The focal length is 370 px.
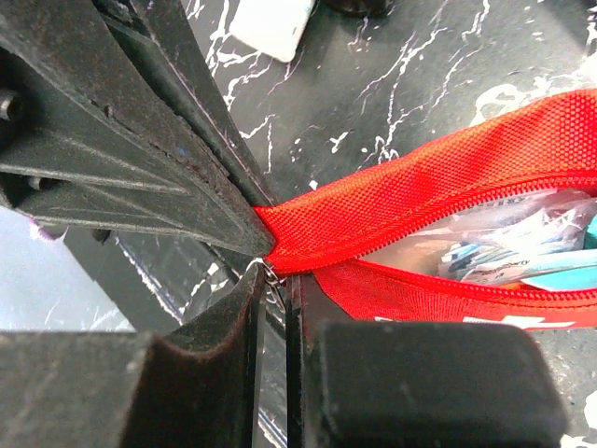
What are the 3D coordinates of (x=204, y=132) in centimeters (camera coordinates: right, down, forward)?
(-2.6, -2.6, 9.9)

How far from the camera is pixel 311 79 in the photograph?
0.257 metres

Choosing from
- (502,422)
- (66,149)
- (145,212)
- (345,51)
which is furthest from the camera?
(345,51)

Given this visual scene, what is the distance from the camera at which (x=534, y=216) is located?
0.121 metres

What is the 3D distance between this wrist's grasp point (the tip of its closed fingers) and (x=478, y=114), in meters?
0.153

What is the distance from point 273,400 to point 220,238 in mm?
214

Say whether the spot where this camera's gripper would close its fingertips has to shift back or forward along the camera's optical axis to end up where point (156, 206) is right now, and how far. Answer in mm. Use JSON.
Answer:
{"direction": "back", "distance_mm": 33}

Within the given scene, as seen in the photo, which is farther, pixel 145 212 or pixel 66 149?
pixel 145 212

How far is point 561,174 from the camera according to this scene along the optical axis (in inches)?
4.32

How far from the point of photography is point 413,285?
13.0 cm

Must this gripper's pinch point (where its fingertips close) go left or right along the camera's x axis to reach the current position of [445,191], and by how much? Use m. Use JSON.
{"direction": "right", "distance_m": 0.054}

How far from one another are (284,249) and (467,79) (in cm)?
16.7

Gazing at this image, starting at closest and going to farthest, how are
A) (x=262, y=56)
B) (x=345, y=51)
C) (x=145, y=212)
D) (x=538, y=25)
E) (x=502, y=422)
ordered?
(x=502, y=422) → (x=145, y=212) → (x=538, y=25) → (x=345, y=51) → (x=262, y=56)

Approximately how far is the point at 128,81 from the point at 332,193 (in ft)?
0.197

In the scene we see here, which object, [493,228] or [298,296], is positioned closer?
[298,296]

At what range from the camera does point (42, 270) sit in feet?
1.390

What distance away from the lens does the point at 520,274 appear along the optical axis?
0.412ft

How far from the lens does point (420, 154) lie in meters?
0.107

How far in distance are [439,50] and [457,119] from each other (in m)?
0.043

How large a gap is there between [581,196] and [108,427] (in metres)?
0.138

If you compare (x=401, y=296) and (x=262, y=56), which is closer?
(x=401, y=296)

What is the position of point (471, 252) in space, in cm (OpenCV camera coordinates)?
(6.2, 0.9, 13.1)

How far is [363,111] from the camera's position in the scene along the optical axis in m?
0.242

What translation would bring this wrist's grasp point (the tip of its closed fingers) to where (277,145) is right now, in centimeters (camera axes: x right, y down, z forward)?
(-0.8, -7.8, 12.3)

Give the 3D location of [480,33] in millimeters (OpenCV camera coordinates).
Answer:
(104, -112, 209)

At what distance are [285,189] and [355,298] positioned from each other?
0.468 feet

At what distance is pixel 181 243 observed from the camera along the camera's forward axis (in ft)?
1.069
